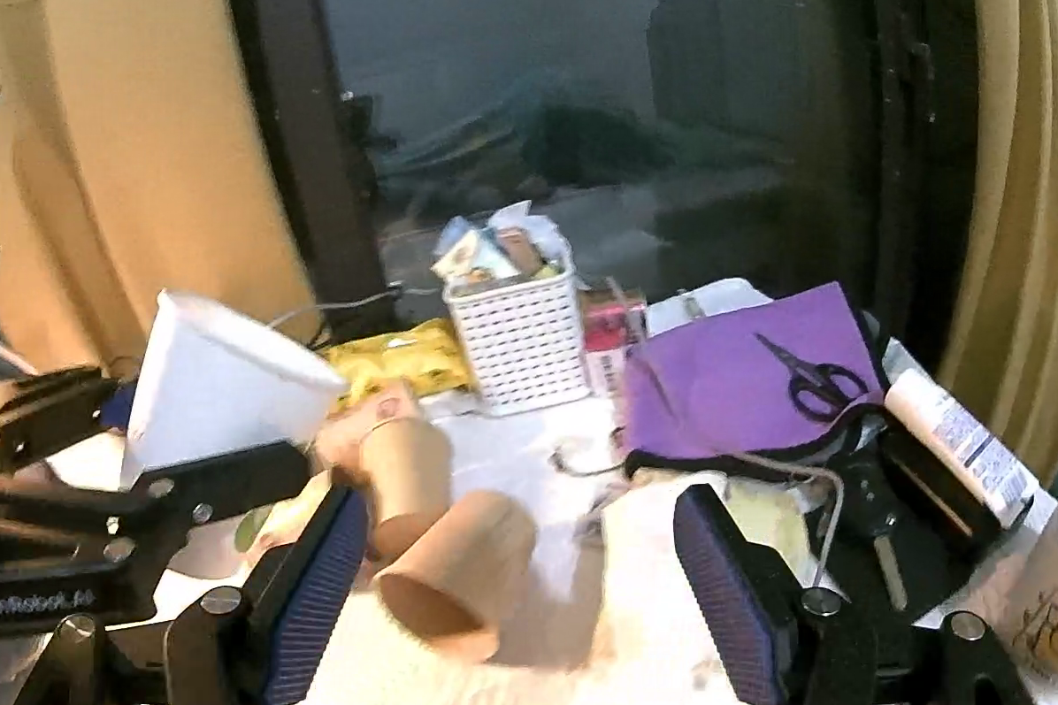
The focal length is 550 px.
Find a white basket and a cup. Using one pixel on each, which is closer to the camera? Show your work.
White basket: at (520, 333), depth ≈ 43.1 cm
Cup: at (456, 585), depth ≈ 24.2 cm
Depths: 24.2 < 43.1
Answer: cup
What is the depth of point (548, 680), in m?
0.247
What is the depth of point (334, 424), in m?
0.406
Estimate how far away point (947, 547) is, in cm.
22.4
